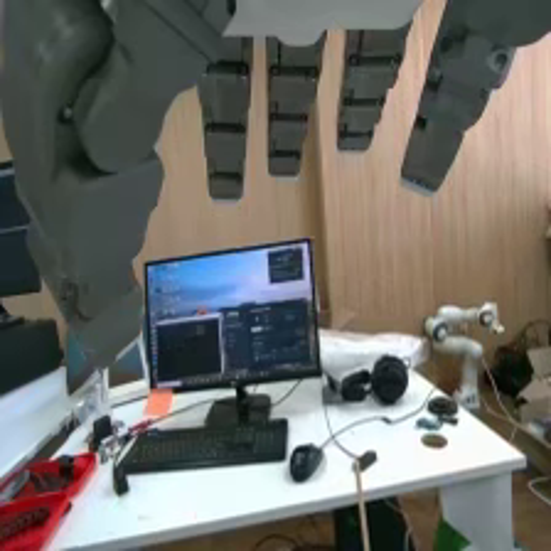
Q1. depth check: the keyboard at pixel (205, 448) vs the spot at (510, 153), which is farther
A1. spot at (510, 153)

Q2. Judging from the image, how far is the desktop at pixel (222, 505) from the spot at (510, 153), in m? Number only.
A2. 3.151

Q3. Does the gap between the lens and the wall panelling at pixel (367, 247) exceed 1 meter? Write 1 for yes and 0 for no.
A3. 1

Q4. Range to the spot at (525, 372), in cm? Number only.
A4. 268.4

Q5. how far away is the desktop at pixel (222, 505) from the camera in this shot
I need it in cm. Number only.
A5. 70.6

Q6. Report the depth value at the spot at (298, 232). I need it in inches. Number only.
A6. 110.2

